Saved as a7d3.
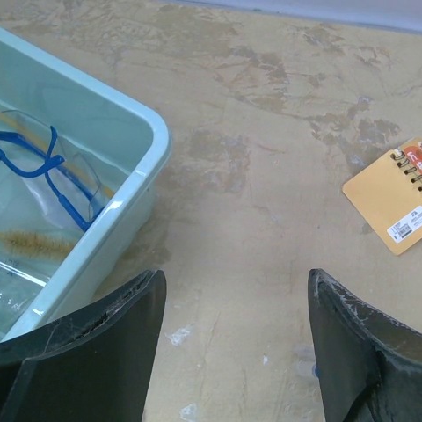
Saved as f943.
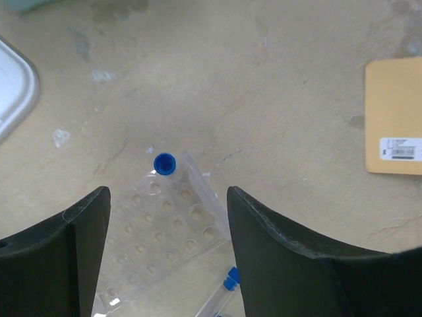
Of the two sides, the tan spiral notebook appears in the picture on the right.
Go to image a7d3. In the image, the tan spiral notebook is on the right.
